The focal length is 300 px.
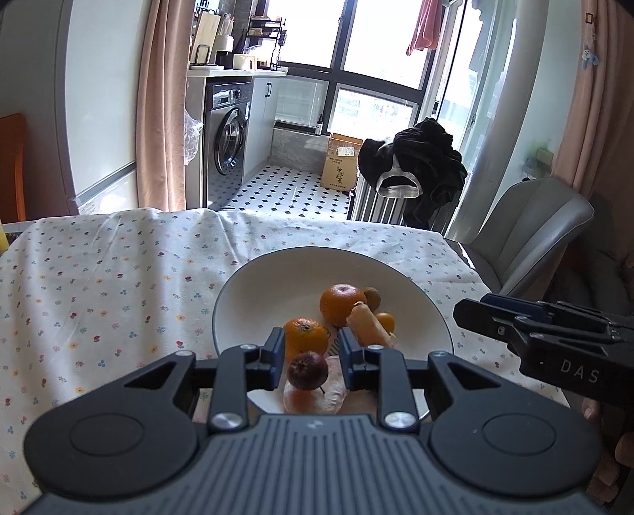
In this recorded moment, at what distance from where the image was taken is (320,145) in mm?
2596

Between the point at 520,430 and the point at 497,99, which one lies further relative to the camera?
the point at 497,99

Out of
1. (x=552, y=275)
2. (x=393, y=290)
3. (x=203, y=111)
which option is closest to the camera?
(x=393, y=290)

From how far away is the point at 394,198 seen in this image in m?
1.20

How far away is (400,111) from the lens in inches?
93.79

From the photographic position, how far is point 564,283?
0.93 metres

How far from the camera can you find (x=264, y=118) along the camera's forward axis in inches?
87.54

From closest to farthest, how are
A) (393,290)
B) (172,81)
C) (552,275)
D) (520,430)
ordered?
(520,430) < (393,290) < (172,81) < (552,275)

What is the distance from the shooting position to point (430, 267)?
40.0cm

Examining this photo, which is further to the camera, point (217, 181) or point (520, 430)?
point (217, 181)

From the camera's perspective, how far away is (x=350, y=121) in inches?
99.68

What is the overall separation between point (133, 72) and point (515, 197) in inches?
59.38

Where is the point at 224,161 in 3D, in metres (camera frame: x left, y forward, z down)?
(0.548, 1.688, -0.636)

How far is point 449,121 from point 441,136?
770mm

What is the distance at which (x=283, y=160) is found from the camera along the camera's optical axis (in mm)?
2723

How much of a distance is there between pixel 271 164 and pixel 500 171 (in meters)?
2.17

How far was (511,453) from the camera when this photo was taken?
0.04 m

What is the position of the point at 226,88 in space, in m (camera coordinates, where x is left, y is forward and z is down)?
(0.487, 1.386, -0.981)

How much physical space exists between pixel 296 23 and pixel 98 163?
92.42 inches

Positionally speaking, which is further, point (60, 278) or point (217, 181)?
point (217, 181)

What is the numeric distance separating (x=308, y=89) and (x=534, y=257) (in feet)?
7.95

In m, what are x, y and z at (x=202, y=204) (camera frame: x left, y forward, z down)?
(0.651, 1.628, -0.352)

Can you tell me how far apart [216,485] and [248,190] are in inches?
89.86
